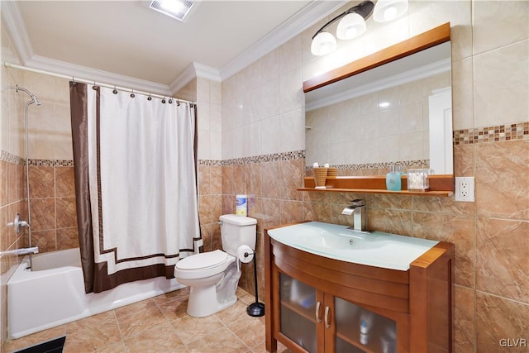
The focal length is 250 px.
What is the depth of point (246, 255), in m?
2.129
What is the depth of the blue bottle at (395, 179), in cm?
126.5
